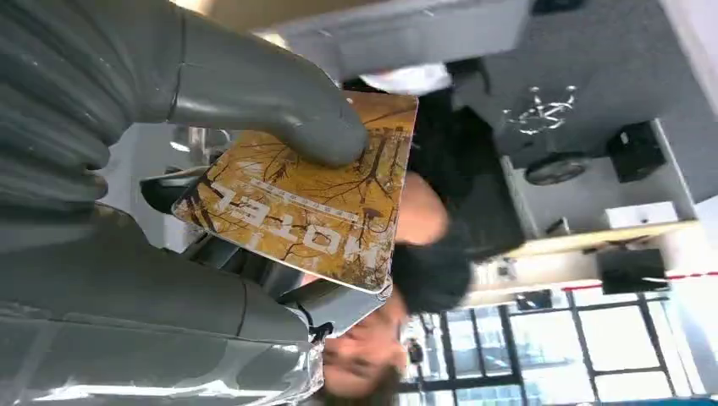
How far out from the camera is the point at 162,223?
1.375 meters

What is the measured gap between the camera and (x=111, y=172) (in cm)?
131.6

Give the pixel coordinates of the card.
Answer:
[314,189]
